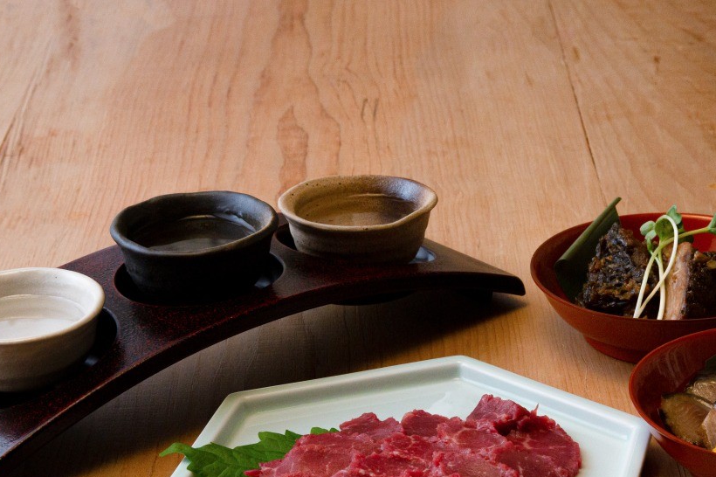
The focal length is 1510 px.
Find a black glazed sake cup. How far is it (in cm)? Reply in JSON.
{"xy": [194, 244], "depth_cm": 69.0}
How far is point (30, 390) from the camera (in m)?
0.631
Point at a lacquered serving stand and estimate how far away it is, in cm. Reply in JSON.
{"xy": [133, 351], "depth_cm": 64.4}
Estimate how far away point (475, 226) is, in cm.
85.8
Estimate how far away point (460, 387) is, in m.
0.689
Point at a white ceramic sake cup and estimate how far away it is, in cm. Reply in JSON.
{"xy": [14, 326], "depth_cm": 64.3}
